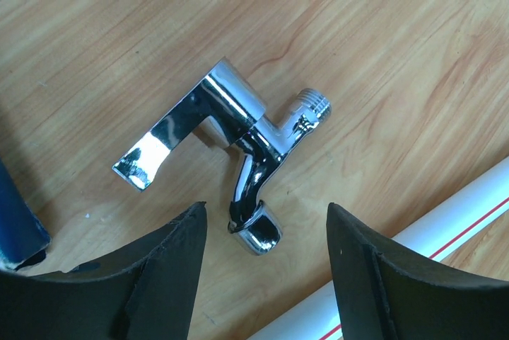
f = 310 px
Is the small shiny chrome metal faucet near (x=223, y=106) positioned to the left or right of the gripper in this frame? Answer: left
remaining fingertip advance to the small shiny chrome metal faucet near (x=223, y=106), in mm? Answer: about 20 mm
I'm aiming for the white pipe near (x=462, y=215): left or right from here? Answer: right
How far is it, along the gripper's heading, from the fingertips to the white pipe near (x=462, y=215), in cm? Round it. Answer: about 1 cm
